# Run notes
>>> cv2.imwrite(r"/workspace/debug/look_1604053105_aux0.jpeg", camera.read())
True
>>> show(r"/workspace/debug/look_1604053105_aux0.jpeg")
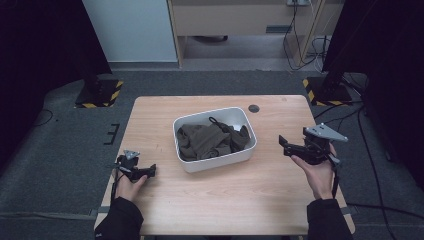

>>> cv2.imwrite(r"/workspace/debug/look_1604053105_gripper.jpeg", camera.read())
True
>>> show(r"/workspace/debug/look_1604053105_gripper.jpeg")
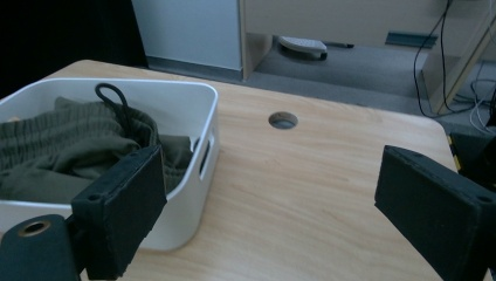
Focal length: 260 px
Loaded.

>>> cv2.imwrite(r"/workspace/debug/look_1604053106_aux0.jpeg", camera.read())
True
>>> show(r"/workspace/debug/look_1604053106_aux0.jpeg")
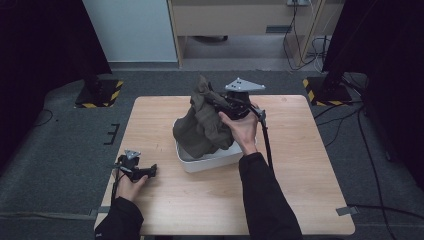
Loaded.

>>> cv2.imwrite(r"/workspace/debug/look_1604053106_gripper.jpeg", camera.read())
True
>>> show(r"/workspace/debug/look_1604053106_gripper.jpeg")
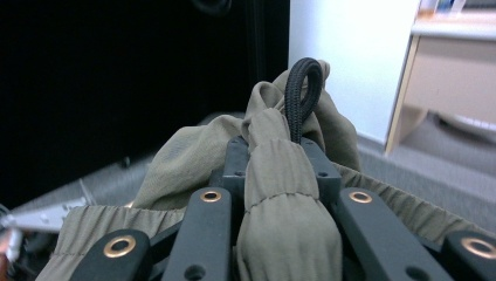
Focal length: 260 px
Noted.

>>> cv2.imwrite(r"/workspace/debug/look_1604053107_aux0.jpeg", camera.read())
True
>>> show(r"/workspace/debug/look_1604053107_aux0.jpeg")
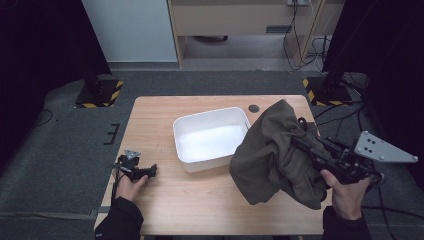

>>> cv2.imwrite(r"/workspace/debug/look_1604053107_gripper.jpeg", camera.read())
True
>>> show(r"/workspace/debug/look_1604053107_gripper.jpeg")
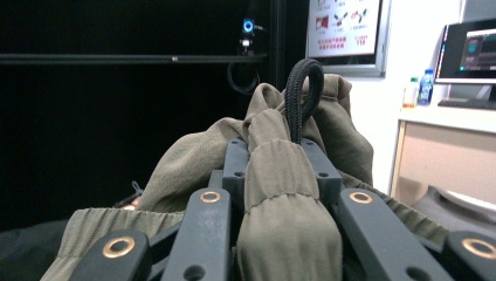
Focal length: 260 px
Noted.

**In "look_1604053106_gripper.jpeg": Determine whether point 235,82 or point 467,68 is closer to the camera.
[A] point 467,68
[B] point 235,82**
A

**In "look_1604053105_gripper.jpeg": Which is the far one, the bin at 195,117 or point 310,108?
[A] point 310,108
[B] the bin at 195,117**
A

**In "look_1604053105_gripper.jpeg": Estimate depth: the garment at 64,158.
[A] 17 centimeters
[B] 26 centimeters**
B

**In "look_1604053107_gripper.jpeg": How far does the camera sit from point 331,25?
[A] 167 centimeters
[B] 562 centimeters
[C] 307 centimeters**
A

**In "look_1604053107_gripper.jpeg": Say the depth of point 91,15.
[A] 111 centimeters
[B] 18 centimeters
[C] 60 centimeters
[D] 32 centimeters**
A

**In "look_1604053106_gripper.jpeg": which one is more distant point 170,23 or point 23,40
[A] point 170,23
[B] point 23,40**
A

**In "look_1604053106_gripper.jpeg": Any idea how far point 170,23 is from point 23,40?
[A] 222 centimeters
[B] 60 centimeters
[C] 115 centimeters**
B

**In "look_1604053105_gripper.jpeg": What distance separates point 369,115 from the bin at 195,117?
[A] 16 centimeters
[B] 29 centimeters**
B

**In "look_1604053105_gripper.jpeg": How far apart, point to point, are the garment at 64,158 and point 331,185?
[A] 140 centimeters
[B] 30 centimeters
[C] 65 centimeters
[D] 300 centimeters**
B

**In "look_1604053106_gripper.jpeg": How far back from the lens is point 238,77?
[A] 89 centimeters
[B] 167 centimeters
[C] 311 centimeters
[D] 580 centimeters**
B

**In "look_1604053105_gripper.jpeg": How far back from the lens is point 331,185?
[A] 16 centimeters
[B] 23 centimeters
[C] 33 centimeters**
C

